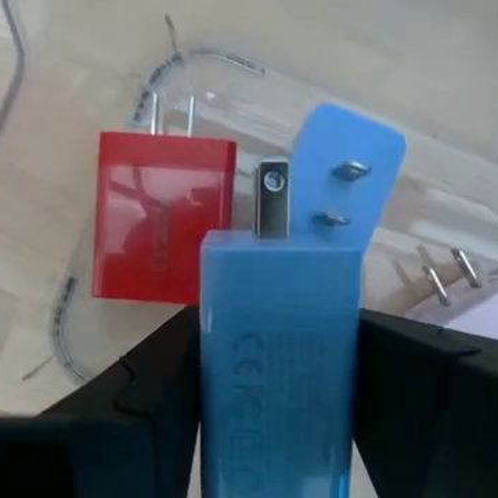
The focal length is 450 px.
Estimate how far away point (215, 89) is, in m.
0.18
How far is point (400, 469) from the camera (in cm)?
7.1
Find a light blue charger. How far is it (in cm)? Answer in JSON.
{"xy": [278, 284], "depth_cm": 8.0}
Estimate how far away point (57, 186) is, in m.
0.18
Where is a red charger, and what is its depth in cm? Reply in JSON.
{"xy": [165, 184], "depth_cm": 14.6}
